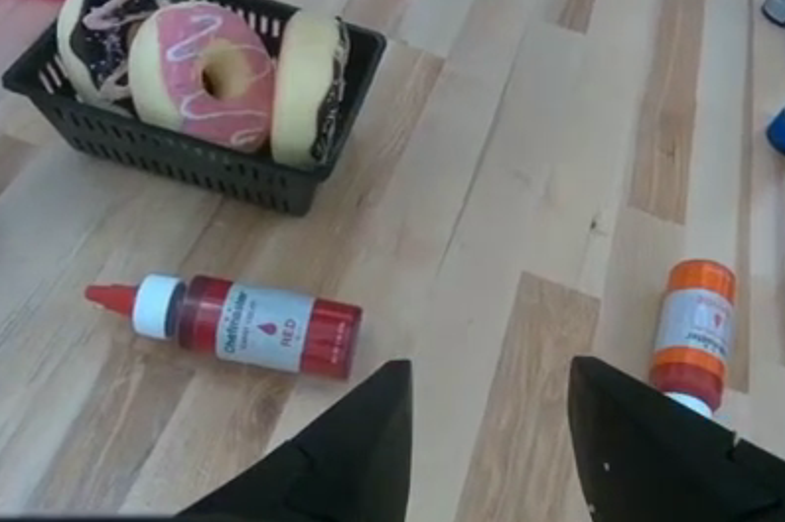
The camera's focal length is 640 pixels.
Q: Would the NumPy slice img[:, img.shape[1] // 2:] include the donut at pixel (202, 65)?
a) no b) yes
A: a)
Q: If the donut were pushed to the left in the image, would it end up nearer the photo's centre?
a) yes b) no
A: b)
